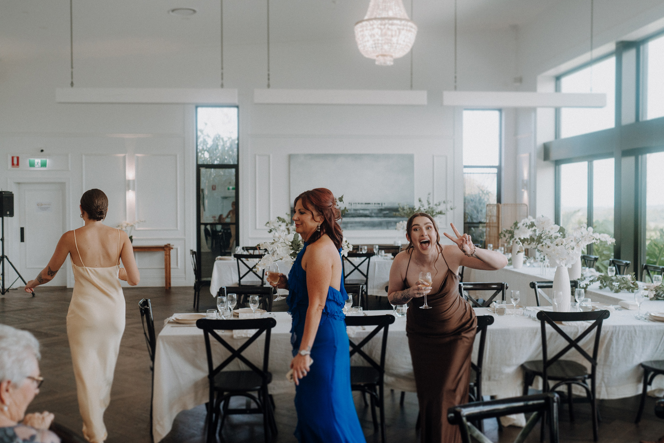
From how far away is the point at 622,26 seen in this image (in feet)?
26.0

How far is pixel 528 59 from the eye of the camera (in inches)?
426

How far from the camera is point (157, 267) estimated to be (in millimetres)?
10897

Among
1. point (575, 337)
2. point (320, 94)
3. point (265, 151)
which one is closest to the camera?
point (575, 337)

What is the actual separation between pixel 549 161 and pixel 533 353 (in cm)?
755

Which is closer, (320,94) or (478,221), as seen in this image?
(320,94)

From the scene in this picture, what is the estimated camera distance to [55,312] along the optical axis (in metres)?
8.29

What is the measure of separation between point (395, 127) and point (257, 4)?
3862mm

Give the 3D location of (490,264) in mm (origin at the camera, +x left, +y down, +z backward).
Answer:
(-961, 260, -3302)

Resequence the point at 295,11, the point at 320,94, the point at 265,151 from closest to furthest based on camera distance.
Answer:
the point at 320,94 < the point at 295,11 < the point at 265,151

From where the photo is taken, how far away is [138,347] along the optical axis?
6.18 m

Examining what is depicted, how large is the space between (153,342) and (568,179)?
8.68 meters

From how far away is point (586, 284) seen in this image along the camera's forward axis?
5.42 metres

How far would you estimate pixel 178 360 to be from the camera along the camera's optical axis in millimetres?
3691

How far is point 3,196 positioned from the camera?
9.48 m

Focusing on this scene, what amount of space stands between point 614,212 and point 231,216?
692 centimetres

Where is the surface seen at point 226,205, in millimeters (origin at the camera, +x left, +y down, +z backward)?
(2146, -320, -11056)

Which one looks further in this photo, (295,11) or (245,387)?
(295,11)

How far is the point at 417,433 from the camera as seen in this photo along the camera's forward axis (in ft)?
12.5

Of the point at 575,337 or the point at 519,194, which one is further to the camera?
the point at 519,194

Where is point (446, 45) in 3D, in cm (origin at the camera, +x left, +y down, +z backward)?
(-236, -363, -1121)

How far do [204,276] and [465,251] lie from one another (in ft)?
28.7

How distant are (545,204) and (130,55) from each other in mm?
8630
